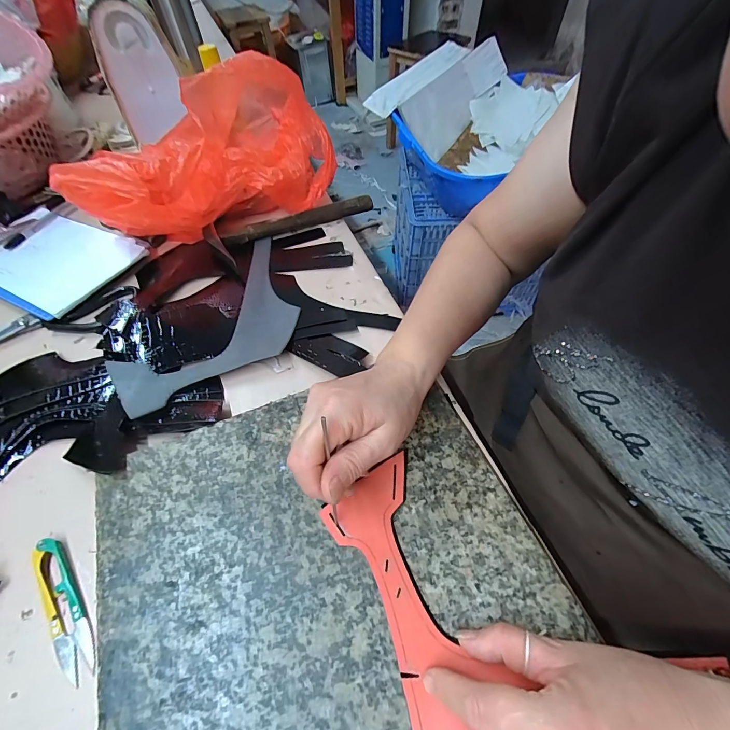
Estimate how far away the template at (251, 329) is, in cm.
40.1
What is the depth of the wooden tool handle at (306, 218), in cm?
50.6
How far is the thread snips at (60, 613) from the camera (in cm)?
26.0
